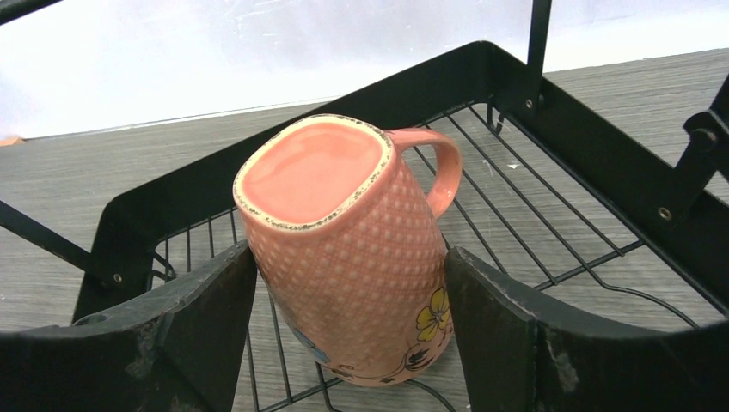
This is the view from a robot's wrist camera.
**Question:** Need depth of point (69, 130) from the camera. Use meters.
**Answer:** 0.54

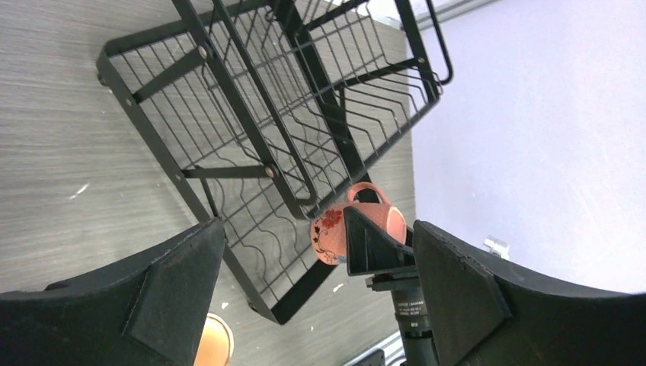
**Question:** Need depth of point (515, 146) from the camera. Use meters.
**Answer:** 0.67

